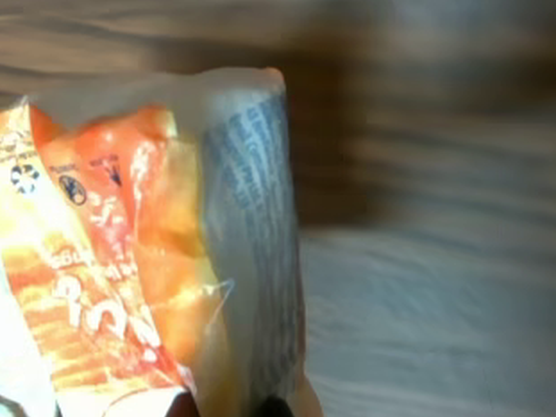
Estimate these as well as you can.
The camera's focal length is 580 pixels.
> How much more depth does the surface at <13, 24> have than the surface at <446, 77>? Use cm. No need to be exact.
Around 3 centimeters
> Taking depth into account, what's the distance between the surface at <13, 24> and the surface at <526, 92>? Use cm. No need to be exact.
Around 12 centimeters
> Which of the two, the surface at <260, 120> or the surface at <535, 135>, is further from the camera?
The surface at <535, 135>
